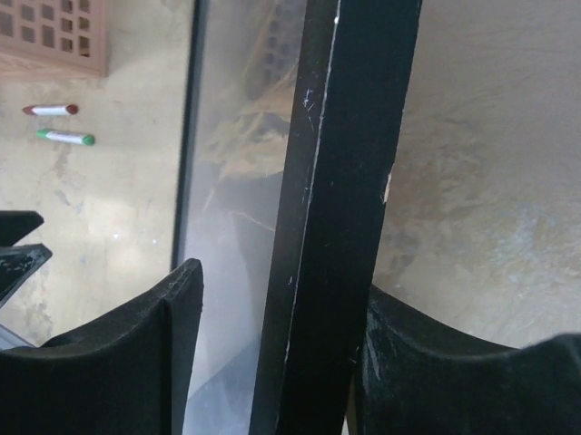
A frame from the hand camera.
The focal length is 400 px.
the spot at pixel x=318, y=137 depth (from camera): 0.09 m.
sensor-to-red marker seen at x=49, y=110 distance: 0.51 m.
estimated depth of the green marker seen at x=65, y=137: 0.50 m.
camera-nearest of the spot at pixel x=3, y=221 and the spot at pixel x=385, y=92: The spot at pixel x=385, y=92.
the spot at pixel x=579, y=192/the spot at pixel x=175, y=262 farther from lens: The spot at pixel x=175, y=262.
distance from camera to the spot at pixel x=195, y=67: 0.39 m.
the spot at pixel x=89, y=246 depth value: 0.52 m.
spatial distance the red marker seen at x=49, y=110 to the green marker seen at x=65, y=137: 0.05 m.
